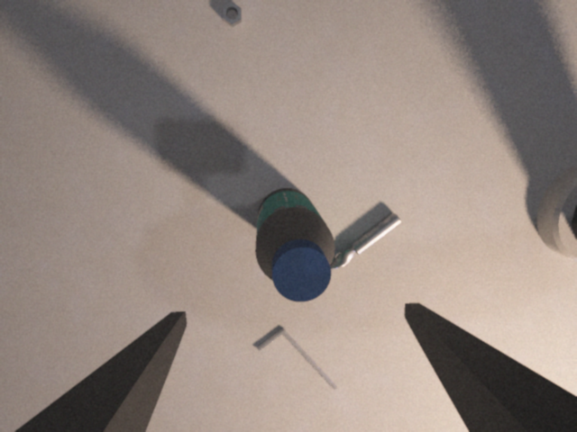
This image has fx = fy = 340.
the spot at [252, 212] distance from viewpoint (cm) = 28.5
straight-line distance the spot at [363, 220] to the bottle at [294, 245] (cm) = 13.8
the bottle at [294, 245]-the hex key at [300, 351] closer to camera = bottle
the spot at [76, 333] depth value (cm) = 30.1
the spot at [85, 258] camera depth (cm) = 28.5
